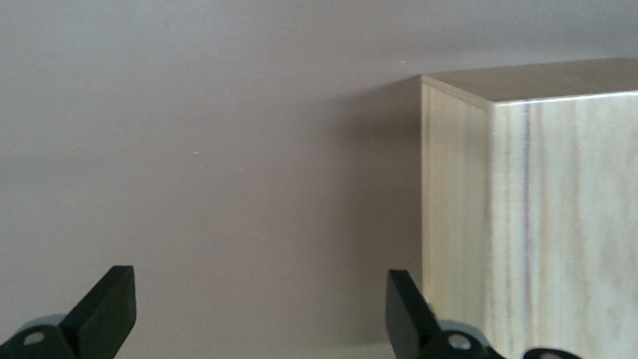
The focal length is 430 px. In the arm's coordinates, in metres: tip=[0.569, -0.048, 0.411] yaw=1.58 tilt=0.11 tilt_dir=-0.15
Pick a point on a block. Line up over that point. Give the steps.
Block: pixel (531, 145)
Going straight down, the gripper lands at: (286, 116)
Offset right in the image ≈ 0.218 m
Offset up in the image ≈ 0.005 m (measured parallel to the ground, though from here the point appears below the landing spot)
Image right, in the arm's axes = (cos(yaw), sin(yaw)) = (cos(1.58), sin(1.58)) = (-0.009, 1.000)
Image up, in the arm's axes = (-sin(yaw), cos(yaw)) = (-1.000, -0.009)
Move = offset right · image right + offset up · image up = 0.218 · (-0.009, 1.000) + 0.005 · (-1.000, -0.009) = (-0.007, 0.218) m
Goal = tip + move = (0.569, -0.048) + (-0.007, 0.218) = (0.562, 0.170) m
Length of the move = √((-0.007)² + 0.218²) = 0.218 m
Already lined up (within 0.02 m)? 0.218 ≥ 0.02, so no
